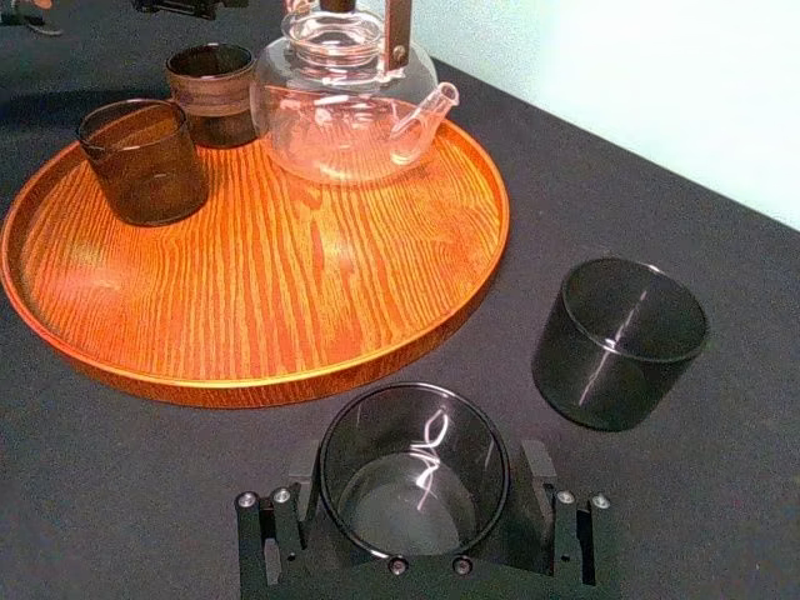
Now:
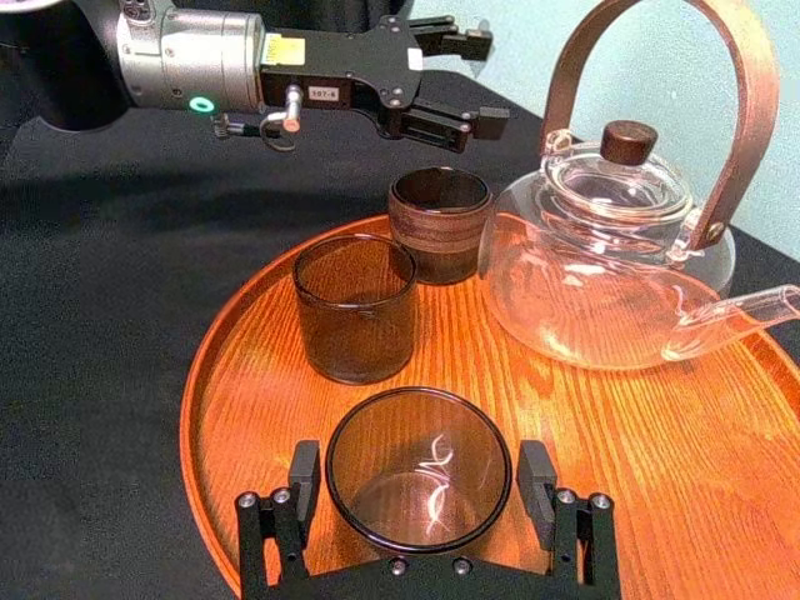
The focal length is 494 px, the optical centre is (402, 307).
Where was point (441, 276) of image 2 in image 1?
[228, 138]
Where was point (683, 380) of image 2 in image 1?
[418, 182]
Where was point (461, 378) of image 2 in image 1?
[249, 208]
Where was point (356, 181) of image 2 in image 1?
[149, 76]
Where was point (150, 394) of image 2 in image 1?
out of view
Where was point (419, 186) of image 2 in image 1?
[191, 60]
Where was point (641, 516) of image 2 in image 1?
[379, 265]
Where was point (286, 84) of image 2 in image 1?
out of view
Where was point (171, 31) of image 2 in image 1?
out of view
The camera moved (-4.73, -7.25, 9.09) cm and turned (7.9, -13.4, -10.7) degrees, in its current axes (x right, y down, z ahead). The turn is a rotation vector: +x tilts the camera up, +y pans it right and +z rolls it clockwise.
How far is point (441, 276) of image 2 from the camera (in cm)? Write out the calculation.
In image 1: (228, 138)
Lens distortion: small
With the camera's turn undone = (228, 138) rotated by (-7.9, 13.4, 10.7) degrees = (379, 200)
Shift in y = 200 - 276 = -76 px
Pixels from centre = 200 - 307 = -107 px
Depth = (focal length × move down - pixels from centre × move ahead) / shift = (494 × (-7.25) - (-107) × 9.09) / (-76) = (-3581.5 - (-972.63)) / (-76) = -2608.87 / (-76) = 34.3 cm
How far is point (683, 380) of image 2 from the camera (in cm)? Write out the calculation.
In image 1: (418, 182)
Lens distortion: small
With the camera's turn undone = (418, 182) rotated by (-7.9, 13.4, 10.7) degrees = (552, 265)
Shift in x = 552 - 683 = -131 px
Pixels from centre = 552 - 402 = 150 px
Depth = (focal length × move right - pixels from centre × move ahead) / shift = (494 × (-4.73) - 150 × 9.09) / (-131) = (-2336.62 - 1363.5) / (-131) = -3700.12 / (-131) = 28.2 cm
